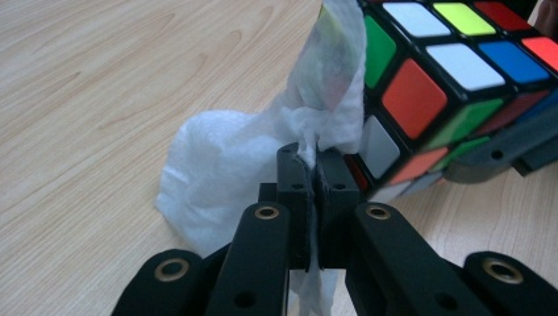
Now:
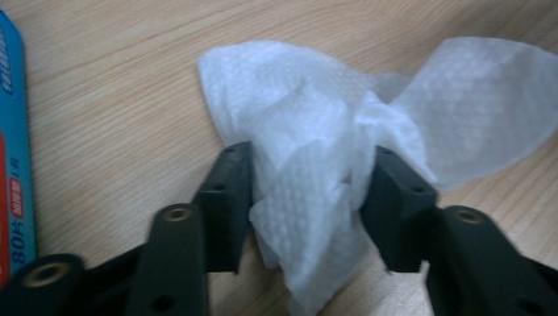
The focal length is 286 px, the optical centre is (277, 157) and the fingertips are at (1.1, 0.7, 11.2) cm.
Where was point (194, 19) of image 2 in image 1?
[72, 165]
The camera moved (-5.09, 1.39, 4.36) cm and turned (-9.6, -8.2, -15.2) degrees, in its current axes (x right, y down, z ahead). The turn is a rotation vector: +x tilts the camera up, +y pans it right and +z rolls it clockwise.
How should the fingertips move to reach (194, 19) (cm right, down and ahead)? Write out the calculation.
Same point in image 1: (72, 165)
Lens distortion: small
With the camera's turn undone = (72, 165) rotated by (9.6, 8.2, 15.2) degrees = (135, 73)
Disparity in x = 135 − 194 = -59 px
Pixels from centre = 135 − 277 = -142 px
Depth = (focal length × move right − pixels from centre × move ahead) / disparity = (286 × (-5.09) − (-142) × 4.36) / (-59) = (-1455.74 − (-619.12)) / (-59) = -836.62 / (-59) = 14.2 cm
Right of the camera = (x − centre x) × depth / focal length = (194 − 277) × 14.2 / 286 = -4.1 cm
Down from the camera = (y − centre y) × depth / focal length = (19 − 157) × 14.2 / 286 = -6.9 cm
From the fingertips = (right, down, depth) − fingertips = (-4.1, -6.9, 14.2) − (1.1, 0.7, 11.2) = (-5.2, -7.6, 3.0) cm
Between the fingers? no
